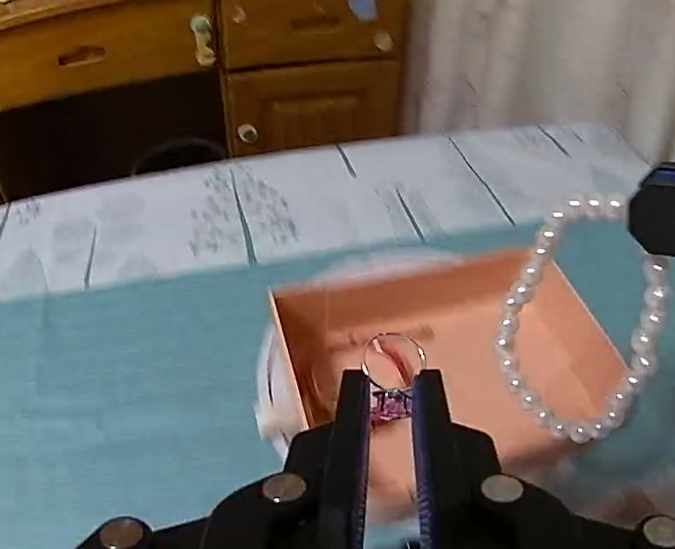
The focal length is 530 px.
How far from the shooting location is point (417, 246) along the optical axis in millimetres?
391

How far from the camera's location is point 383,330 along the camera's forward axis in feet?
1.08

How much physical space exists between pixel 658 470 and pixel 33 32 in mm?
998

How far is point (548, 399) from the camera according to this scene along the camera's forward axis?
29.3 centimetres

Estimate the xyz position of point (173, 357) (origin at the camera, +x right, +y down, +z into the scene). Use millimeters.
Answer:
(-103, 52, 318)

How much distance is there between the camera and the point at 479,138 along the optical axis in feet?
1.66

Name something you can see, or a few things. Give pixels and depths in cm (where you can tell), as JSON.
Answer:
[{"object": "pink tray", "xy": [564, 351], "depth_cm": 31.4}, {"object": "ring", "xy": [390, 360]}, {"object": "bed", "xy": [85, 360], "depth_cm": 31.3}]

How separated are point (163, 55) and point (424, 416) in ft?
2.90

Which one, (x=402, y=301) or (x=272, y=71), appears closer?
(x=402, y=301)

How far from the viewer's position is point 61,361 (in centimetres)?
31.1

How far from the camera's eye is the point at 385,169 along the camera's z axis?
18.18 inches

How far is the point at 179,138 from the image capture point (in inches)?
37.82

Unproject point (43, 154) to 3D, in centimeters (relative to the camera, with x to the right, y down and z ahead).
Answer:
(-61.2, -23.9, 94.5)

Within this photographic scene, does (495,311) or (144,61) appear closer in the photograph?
(495,311)

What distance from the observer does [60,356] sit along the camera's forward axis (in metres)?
0.31

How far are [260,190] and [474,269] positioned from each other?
0.20 metres

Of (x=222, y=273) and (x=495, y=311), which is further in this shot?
(x=222, y=273)

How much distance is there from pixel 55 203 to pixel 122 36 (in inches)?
19.60
